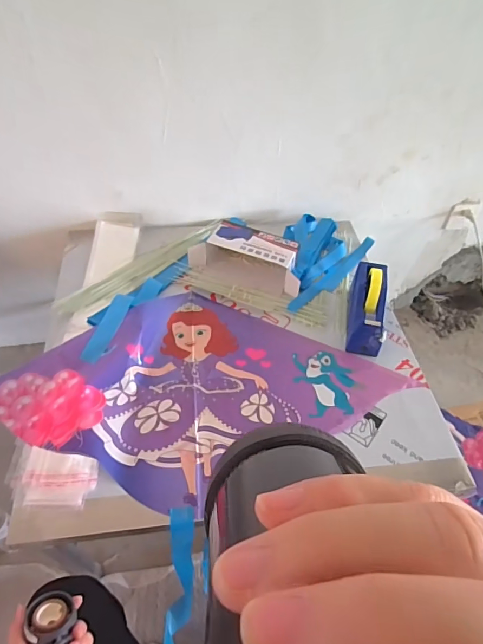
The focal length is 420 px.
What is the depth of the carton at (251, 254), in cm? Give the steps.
Opposite edges: (188, 253), (299, 284)
Actual size ≈ 28.3 cm
Size in the image = √((299 − 188)² + (284 − 253)²) = 115 px
Depth = focal length × actual size ÷ size in the image = 420 × 28.3 ÷ 115 = 103.4 cm
